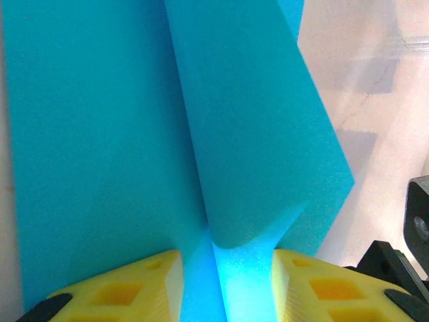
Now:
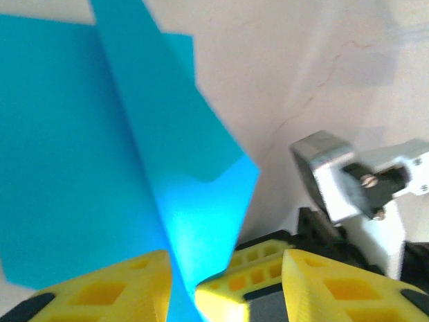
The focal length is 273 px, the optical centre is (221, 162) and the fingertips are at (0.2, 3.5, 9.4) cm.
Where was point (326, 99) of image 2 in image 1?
[377, 99]
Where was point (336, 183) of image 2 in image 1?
out of view
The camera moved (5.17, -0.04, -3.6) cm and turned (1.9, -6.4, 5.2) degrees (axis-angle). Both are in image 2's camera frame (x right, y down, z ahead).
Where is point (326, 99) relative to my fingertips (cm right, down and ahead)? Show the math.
In image 1: (377, 99)
Lens distortion: small
Corrected for the turn = (377, 99) rotated by (-1.9, 6.4, -5.2) degrees = (412, 88)
Shift in x = 412 - 326 = 86 px
Pixels from centre = 412 - 221 = 191 px
Depth = (focal length × move right - pixels from centre × move ahead) / shift = (273 × 5.17 - 191 × (-3.6)) / 86 = (1411.41 - (-687.6)) / 86 = 2099.01 / 86 = 24.4 cm
Right of the camera = (x - centre x) × depth / focal length = (326 - 221) × 24.4 / 273 = 9.4 cm
Down from the camera = (y - centre y) × depth / focal length = (99 - 162) × 24.4 / 273 = -5.6 cm
Offset = (right, down, depth) - fingertips = (9.4, -5.6, 24.4) - (0.2, 3.5, 9.4) = (9.2, -9.1, 15.0) cm
Would the fingertips close on that exact spot? no
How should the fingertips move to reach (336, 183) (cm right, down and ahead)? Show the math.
In image 1: out of view, so can't triangulate
Depth ≈ 13.4 cm
Right of the camera = (x - centre x) × depth / focal length = (336 - 221) × 13.4 / 273 = 5.6 cm
Down from the camera = (y - centre y) × depth / focal length = (183 - 162) × 13.4 / 273 = 1.0 cm
Offset = (right, down, depth) - fingertips = (5.6, 1.0, 13.4) - (0.2, 3.5, 9.4) = (5.4, -2.5, 4.0) cm
Would the fingertips close on that exact spot? no
